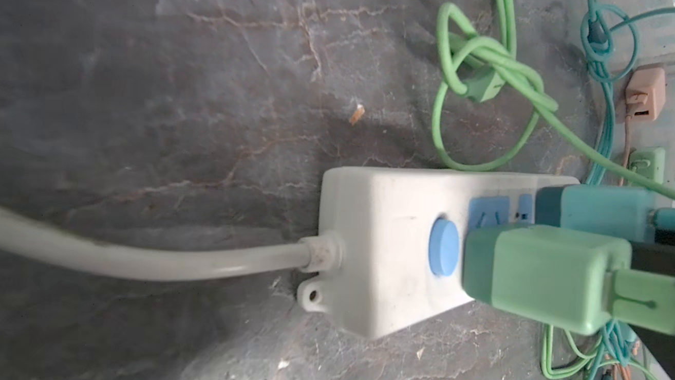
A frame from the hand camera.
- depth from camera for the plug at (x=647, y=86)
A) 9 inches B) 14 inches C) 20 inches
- B) 14 inches
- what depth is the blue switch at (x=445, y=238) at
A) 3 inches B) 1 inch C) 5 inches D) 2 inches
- C) 5 inches
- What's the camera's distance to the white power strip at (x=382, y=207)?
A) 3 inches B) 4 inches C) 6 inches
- B) 4 inches
